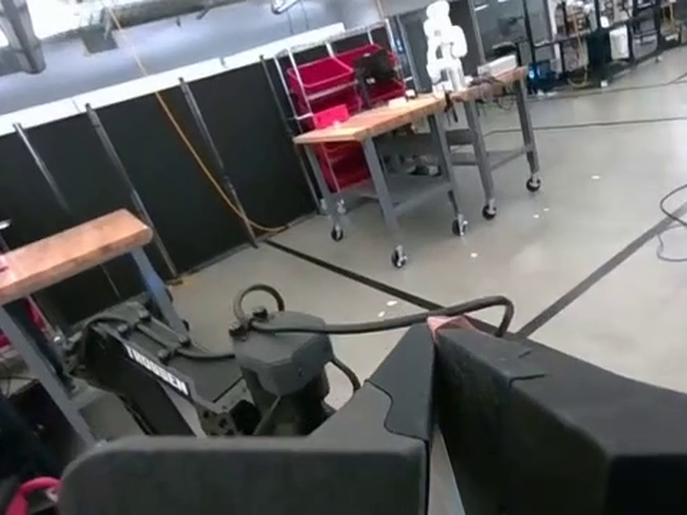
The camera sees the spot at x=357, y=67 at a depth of four hundred fifty-six centimetres.
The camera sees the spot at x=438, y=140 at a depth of three hundred thirty-seven centimetres.
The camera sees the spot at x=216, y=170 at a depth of four hundred sixty-four centimetres.
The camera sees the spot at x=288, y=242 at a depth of four hundred sixty-nine centimetres.
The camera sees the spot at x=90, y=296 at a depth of three hundred ninety-three centimetres.
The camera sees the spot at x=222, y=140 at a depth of four hundred sixty-one centimetres.
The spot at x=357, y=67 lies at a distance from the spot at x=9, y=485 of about four hundred eight centimetres.
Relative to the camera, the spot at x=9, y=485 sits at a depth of one hundred ninety-one centimetres.
